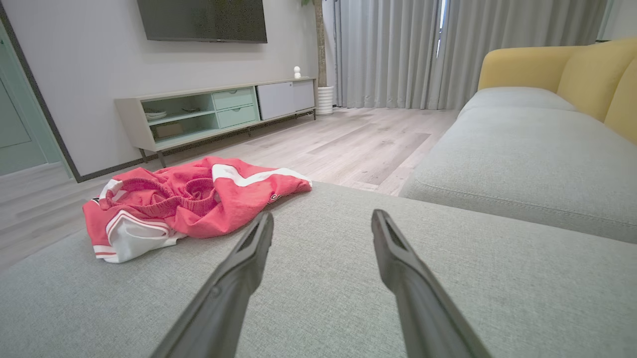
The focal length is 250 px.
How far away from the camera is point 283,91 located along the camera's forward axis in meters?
2.54

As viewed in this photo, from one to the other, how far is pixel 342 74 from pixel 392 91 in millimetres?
823

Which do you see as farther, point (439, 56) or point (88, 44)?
point (439, 56)

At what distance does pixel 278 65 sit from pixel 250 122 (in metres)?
1.03

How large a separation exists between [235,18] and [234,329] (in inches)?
111.46

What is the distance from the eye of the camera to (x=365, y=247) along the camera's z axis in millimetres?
289

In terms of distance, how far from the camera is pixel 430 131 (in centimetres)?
225.6

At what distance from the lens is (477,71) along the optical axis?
2.83 meters

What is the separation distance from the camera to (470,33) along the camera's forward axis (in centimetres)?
272.7

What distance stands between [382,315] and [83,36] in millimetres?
2324

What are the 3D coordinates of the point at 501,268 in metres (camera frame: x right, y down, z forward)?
(0.186, 0.071, 0.246)

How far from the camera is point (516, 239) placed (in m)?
0.29

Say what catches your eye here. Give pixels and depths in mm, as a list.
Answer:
- garment (189, 199): 348 mm

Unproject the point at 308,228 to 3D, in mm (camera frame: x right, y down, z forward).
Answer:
(-14, 40, 334)

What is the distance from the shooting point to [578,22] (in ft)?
7.24

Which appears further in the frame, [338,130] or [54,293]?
[338,130]

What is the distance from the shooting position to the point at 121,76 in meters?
1.71

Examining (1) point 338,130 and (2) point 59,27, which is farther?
(1) point 338,130
